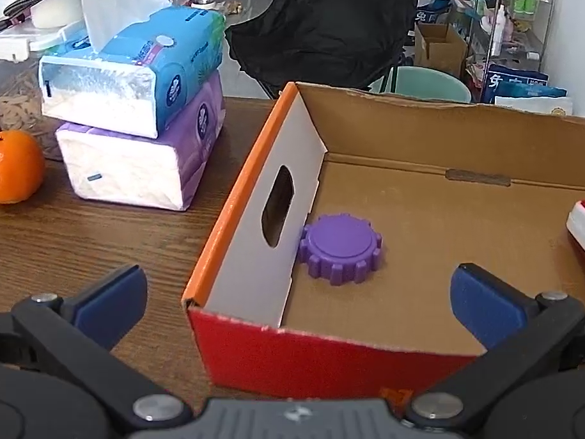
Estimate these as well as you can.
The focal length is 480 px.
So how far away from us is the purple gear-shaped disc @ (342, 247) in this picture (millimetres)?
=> The purple gear-shaped disc @ (342, 247) lies at roughly 291 mm from the camera.
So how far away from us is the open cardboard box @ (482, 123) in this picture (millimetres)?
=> The open cardboard box @ (482, 123) lies at roughly 353 mm from the camera.
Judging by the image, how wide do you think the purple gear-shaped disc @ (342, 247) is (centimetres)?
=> The purple gear-shaped disc @ (342, 247) is roughly 5.3 cm across.
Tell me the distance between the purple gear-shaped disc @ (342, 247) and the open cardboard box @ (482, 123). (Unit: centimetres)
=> From the purple gear-shaped disc @ (342, 247) to the open cardboard box @ (482, 123) it is 15.4 cm.
